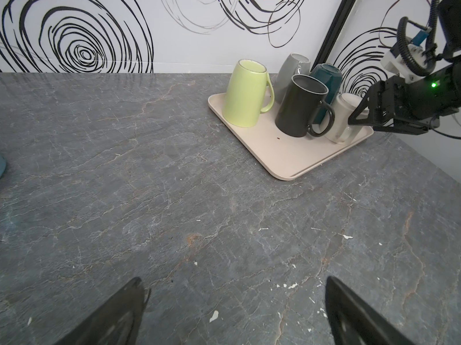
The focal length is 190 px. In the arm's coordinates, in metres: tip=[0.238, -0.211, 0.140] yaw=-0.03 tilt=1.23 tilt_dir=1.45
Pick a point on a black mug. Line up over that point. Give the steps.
Black mug: at (307, 91)
Where the gripper would land: (203, 326)
Gap right in the picture: about 0.150 m
Gap up in the picture: about 0.333 m
Picture right, in the arm's axes = (cos(yaw), sin(yaw)) = (cos(-0.03), sin(-0.03)) = (1.000, -0.030)
Picture up, in the arm's axes = (-sin(yaw), cos(yaw)) = (0.030, 1.000)
Move = gap right * picture right + gap up * picture up = 0.150 * (1.000, -0.030) + 0.333 * (0.030, 1.000) = (0.160, 0.329) m
New position = tip + move = (0.238, -0.211) + (0.160, 0.329) = (0.398, 0.118) m
Distance to move = sqrt(0.160^2 + 0.329^2) = 0.366 m
Lined up to begin with (within 0.02 m)? 0.366 >= 0.02, so no
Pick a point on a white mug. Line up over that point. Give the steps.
White mug: at (342, 133)
Where the gripper would land: (203, 326)
Gap right in the picture: about 0.264 m
Gap up in the picture: about 0.323 m
Picture right, in the arm's axes = (cos(yaw), sin(yaw)) = (cos(-0.03), sin(-0.03)) = (1.000, -0.030)
Picture up, in the arm's axes = (-sin(yaw), cos(yaw)) = (0.030, 1.000)
Move = gap right * picture right + gap up * picture up = 0.264 * (1.000, -0.030) + 0.323 * (0.030, 1.000) = (0.274, 0.315) m
New position = tip + move = (0.238, -0.211) + (0.274, 0.315) = (0.512, 0.104) m
Distance to move = sqrt(0.274^2 + 0.315^2) = 0.417 m
Lined up to begin with (within 0.02 m)? 0.417 >= 0.02, so no
